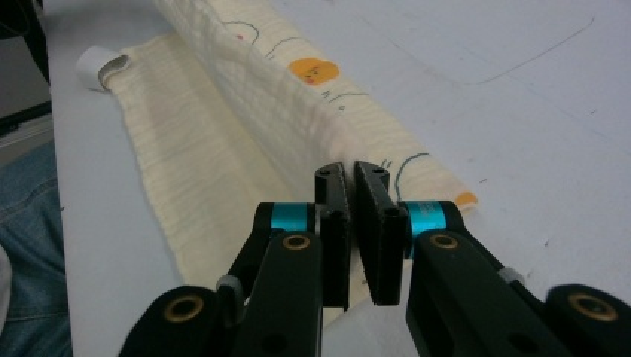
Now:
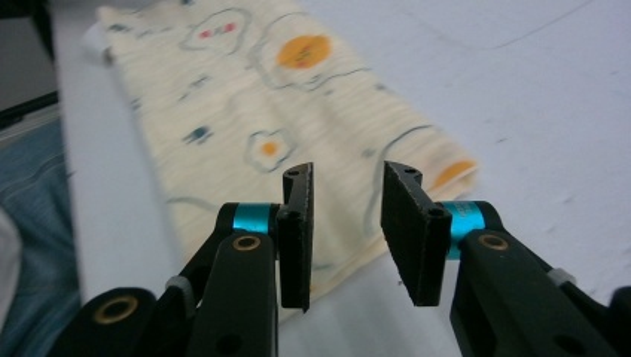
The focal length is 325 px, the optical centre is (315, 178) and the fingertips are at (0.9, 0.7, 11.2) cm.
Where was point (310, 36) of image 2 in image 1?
[318, 59]
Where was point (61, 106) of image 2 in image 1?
[57, 135]
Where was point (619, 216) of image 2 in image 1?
[597, 260]
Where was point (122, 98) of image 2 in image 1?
[120, 127]
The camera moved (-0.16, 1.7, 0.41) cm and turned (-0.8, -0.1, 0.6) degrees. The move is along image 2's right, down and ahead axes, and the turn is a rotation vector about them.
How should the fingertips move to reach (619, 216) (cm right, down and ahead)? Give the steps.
Match in image 1: (597, 260)
Lens distortion: small
With the camera's turn undone = (597, 260) rotated by (0.8, 0.1, -0.6) degrees = (598, 252)
Disparity in y = 252 - 216 = 36 px
Pixels from centre = 252 - 178 = 74 px
Depth = (focal length * move down - pixels from centre * move ahead) / disparity = (325 * 1.7 - 74 * 0.41) / 36 = (552.5 - 30.34) / 36 = 522.16 / 36 = 14.5 cm
Right of the camera = (x - centre x) * depth / focal length = (619 - 315) * 14.5 / 325 = 13.6 cm
Down from the camera = (y - centre y) * depth / focal length = (216 - 178) * 14.5 / 325 = 1.7 cm
Offset = (right, down, depth) - fingertips = (13.6, 1.7, 14.5) - (0.9, 0.7, 11.2) = (12.7, 1.0, 3.3) cm
Between the fingers? no
